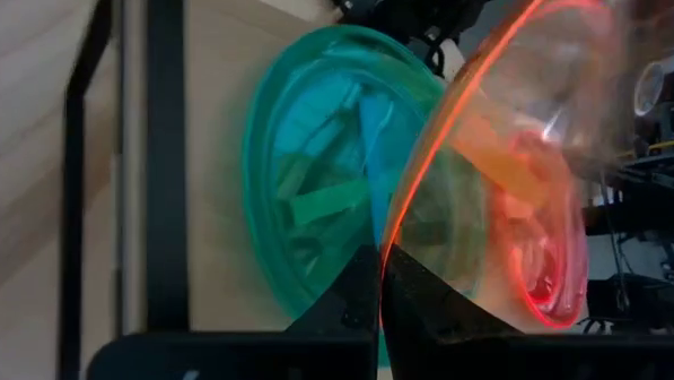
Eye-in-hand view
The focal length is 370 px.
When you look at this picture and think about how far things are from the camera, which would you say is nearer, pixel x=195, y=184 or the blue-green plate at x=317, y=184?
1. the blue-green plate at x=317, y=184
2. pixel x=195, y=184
2. pixel x=195, y=184
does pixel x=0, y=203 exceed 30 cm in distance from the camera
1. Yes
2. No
2. No
